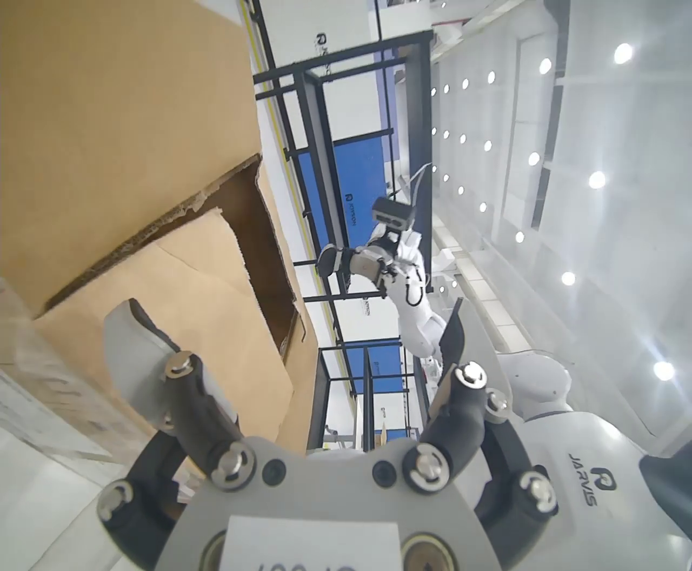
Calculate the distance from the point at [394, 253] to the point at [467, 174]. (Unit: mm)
It comes to 5767 millimetres.
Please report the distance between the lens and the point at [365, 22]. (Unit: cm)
The camera is 211.4 centimetres from the point at [365, 22].
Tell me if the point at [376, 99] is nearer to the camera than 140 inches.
Yes.
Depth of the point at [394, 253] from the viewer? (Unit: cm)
Depth: 50.2 centimetres.
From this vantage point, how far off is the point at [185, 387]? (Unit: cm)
Around 7.6 centimetres.
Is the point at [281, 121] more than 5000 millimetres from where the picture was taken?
No.
